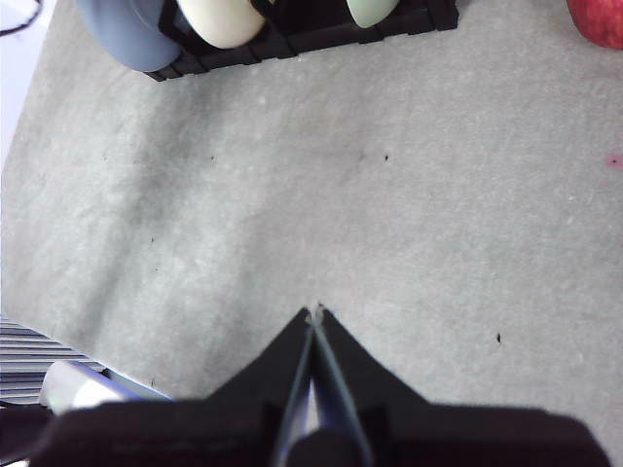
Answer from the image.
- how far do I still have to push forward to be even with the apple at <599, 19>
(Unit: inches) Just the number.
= 7.3
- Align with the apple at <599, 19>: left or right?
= right
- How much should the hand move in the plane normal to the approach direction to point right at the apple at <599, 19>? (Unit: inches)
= right by 6.5; up by 3.8
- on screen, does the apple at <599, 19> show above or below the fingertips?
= above
